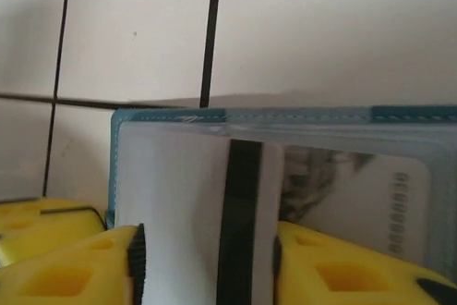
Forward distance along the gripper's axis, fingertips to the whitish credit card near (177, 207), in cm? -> 1.7
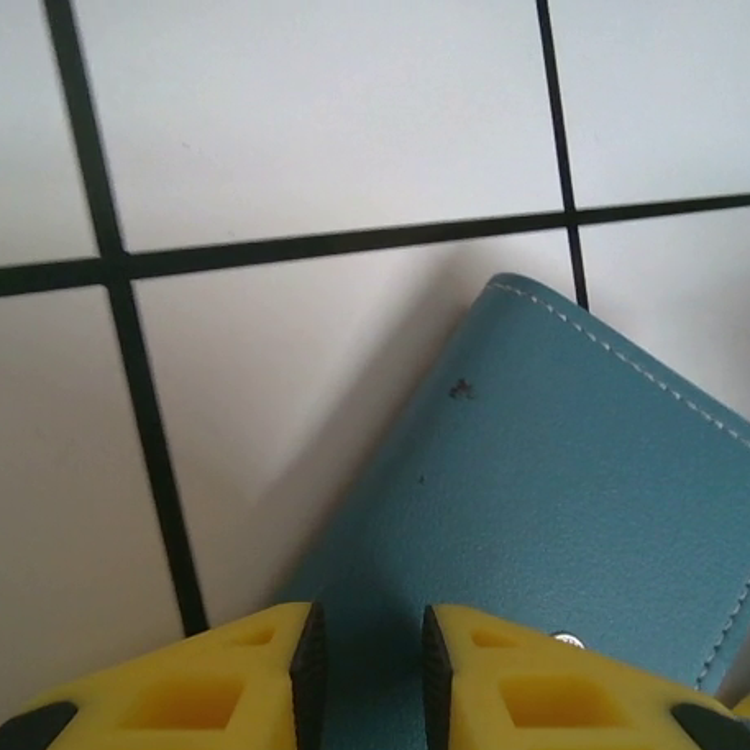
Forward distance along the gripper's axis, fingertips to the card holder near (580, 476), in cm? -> 2.2
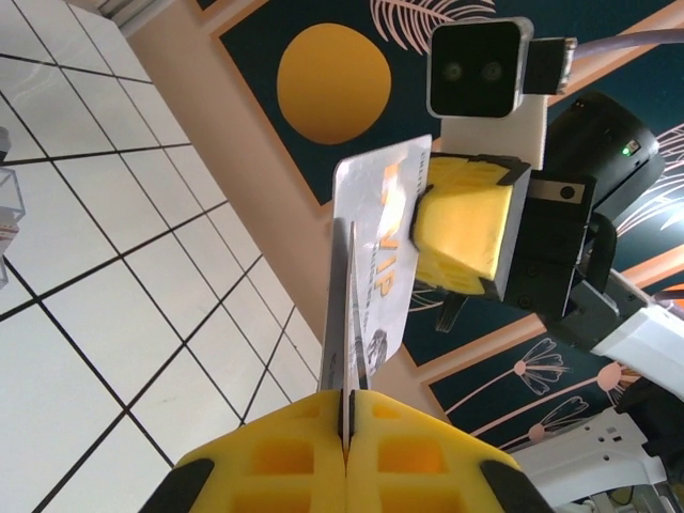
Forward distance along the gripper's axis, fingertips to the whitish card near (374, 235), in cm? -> 4.1
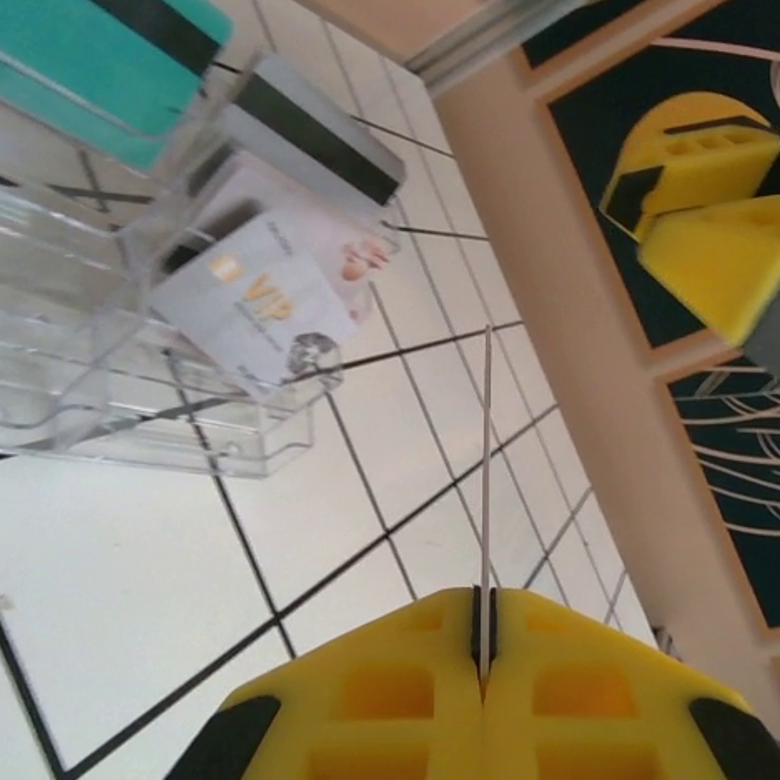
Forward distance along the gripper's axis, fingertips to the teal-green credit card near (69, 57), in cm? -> 13.0
